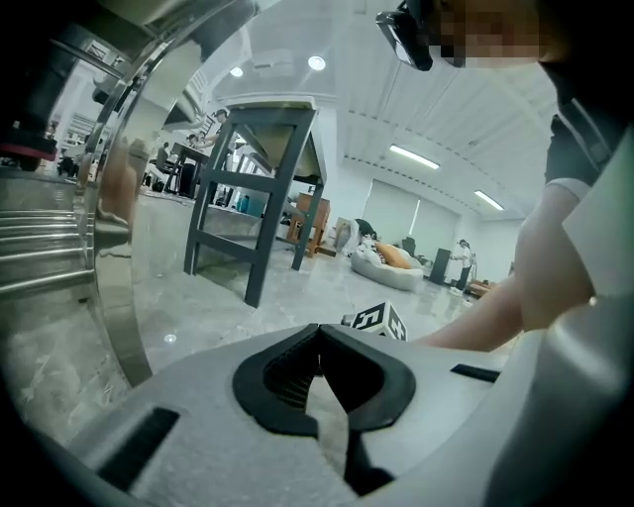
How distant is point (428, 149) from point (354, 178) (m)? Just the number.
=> 2.30
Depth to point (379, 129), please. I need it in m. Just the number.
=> 2.59
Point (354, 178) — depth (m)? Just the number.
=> 4.39
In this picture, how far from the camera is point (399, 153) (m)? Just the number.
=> 3.17
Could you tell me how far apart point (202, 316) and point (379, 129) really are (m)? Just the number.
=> 4.00
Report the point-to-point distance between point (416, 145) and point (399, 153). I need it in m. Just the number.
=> 0.60
